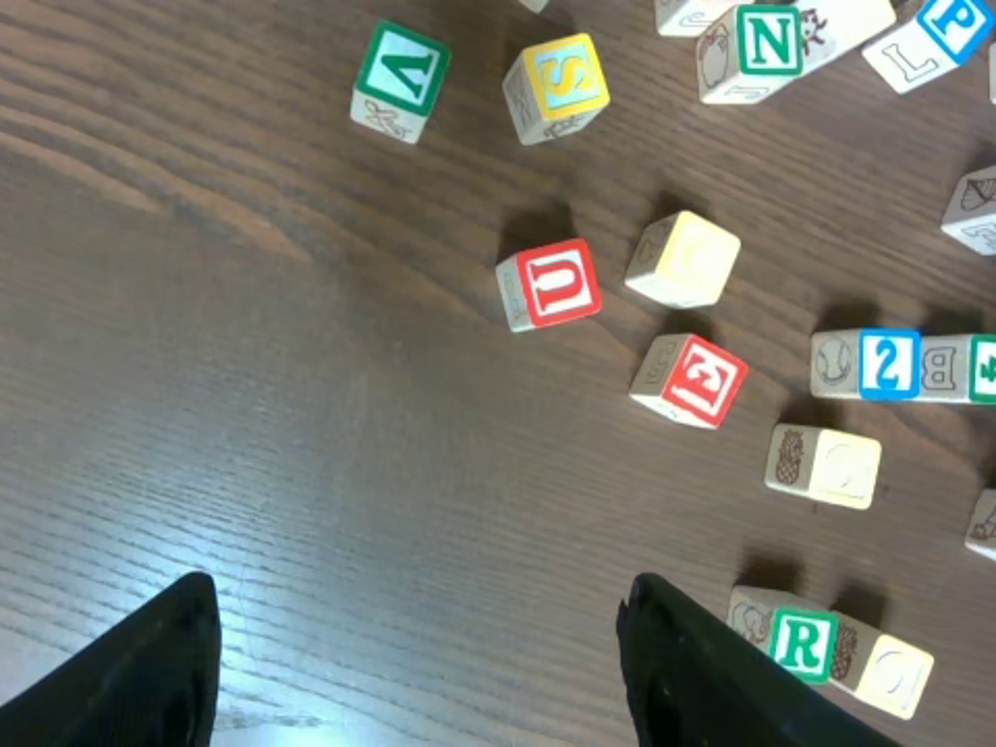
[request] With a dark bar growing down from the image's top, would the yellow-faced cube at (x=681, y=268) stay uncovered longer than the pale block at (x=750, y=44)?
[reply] Yes.
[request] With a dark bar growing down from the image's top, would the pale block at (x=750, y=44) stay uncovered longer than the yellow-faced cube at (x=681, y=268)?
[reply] No.
